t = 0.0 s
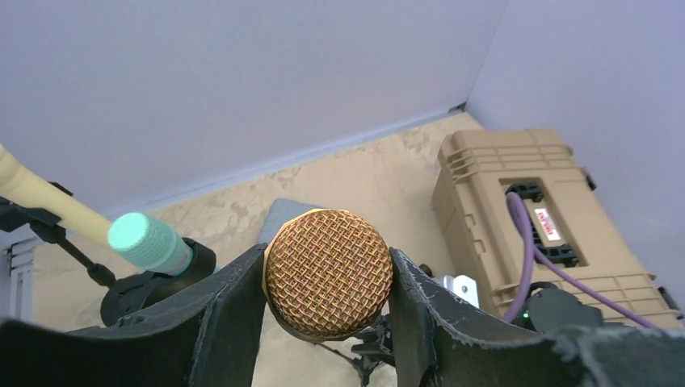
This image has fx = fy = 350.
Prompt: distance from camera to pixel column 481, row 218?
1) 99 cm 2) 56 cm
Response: 2) 56 cm

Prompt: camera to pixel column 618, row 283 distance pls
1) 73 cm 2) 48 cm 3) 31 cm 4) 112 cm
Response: 2) 48 cm

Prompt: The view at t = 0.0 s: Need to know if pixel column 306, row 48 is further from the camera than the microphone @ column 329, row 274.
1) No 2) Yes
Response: 2) Yes

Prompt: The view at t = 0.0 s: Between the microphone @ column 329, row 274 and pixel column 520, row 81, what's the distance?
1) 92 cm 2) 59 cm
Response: 1) 92 cm

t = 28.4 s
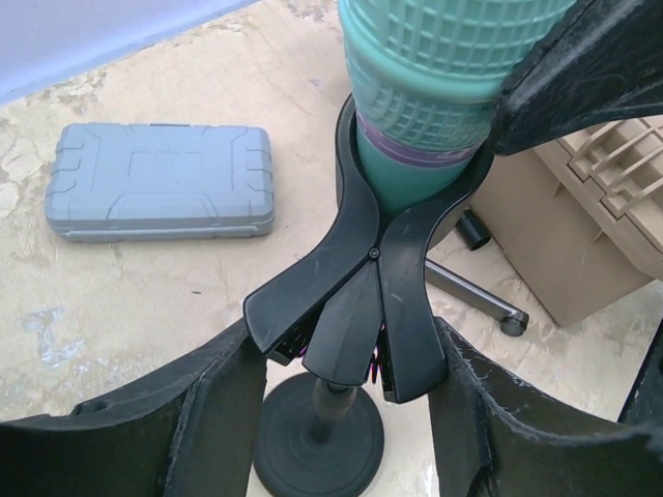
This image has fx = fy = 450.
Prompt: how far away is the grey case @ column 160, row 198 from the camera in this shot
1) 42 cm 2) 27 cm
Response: 1) 42 cm

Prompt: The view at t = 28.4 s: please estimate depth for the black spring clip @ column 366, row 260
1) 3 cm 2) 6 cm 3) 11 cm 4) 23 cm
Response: 3) 11 cm

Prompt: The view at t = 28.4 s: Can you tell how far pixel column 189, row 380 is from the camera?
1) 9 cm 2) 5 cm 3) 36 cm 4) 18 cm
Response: 1) 9 cm

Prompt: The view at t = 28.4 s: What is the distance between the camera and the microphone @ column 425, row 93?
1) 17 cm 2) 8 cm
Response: 2) 8 cm

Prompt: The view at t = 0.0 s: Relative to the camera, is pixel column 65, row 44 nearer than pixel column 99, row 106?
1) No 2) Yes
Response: 2) Yes

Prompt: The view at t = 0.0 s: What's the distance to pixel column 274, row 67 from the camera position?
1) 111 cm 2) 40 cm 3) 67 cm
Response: 3) 67 cm

